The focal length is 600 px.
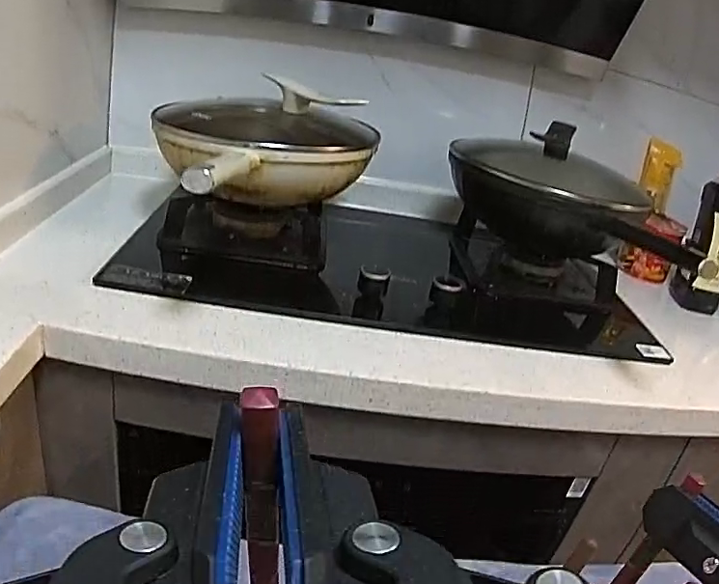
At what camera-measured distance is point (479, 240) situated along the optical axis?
0.982 meters

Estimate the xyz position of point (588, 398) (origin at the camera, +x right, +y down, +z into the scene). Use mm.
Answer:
(257, 118, 622)

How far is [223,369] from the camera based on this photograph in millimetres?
577

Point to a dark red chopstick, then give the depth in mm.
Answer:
(260,490), 113 mm

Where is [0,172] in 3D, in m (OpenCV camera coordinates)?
(-0.457, -0.154, 0.652)

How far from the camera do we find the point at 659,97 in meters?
1.056

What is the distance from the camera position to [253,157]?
0.667m

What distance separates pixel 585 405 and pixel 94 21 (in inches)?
36.89

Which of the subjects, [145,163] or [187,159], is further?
[145,163]

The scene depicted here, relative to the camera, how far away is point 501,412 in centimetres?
61.3

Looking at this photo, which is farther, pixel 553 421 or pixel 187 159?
pixel 187 159

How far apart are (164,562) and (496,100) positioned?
1095 mm

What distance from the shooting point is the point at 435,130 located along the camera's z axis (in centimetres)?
107.4

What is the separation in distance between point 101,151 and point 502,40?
756 mm

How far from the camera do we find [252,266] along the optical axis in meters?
0.760

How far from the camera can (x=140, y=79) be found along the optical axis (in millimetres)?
1006

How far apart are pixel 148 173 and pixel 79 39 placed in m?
0.316
